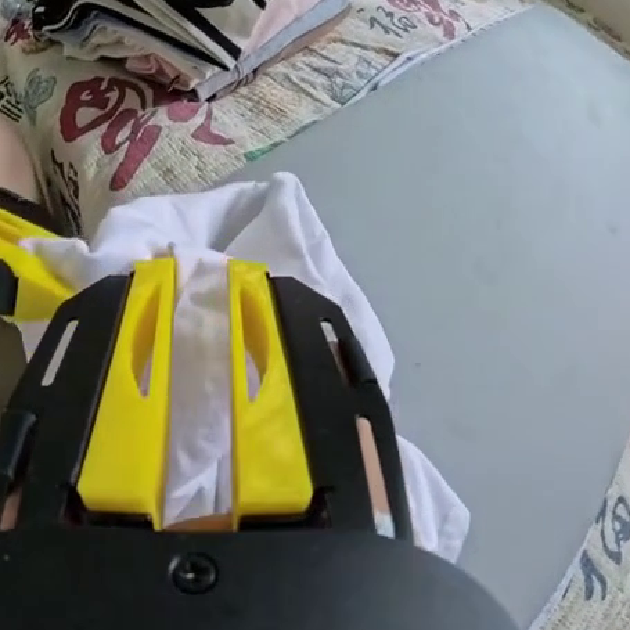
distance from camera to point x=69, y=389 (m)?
It's about 0.068 metres away.

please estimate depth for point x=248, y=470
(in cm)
I'd say 6.7 centimetres.

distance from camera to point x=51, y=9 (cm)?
That's 32.4 centimetres.

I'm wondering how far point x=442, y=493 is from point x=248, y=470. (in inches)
Straight line: 11.7 inches.

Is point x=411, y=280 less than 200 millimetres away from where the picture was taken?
Nope

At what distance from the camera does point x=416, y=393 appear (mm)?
About 353 millimetres.

